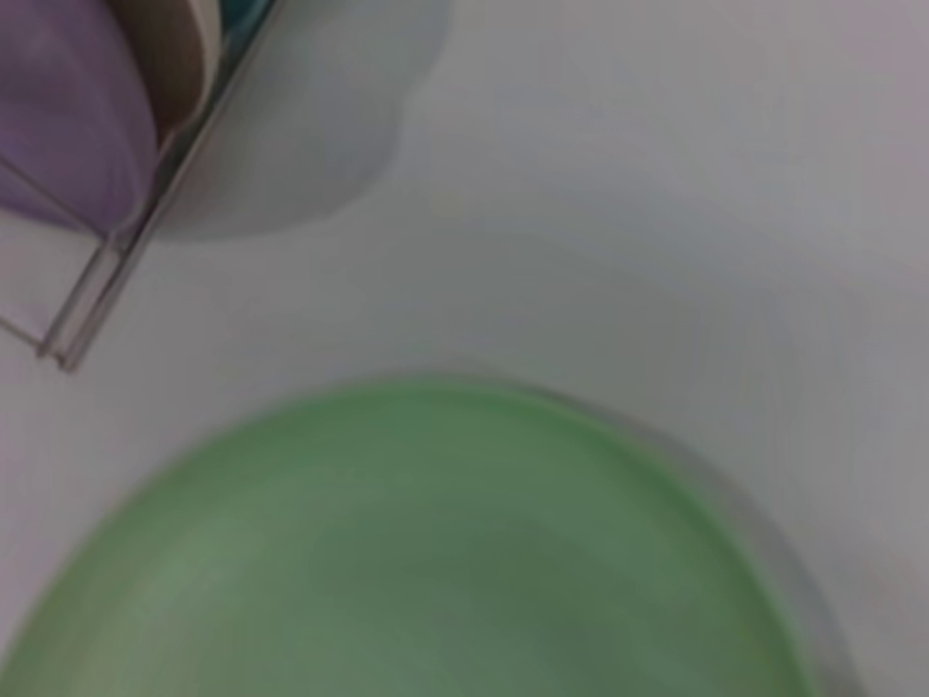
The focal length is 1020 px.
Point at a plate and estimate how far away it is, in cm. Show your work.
Position in the image: (416, 593)
Edges: (49, 594), (763, 594)
Size in pixels = 763 - 49 = 714 px
Physical size ~ 18.0 cm
Distance = focal length * physical size / size in pixels = 1020 * 18.0 / 714 = 25.7 cm
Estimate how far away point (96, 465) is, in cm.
28.9
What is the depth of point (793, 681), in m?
0.225
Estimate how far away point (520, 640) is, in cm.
24.1
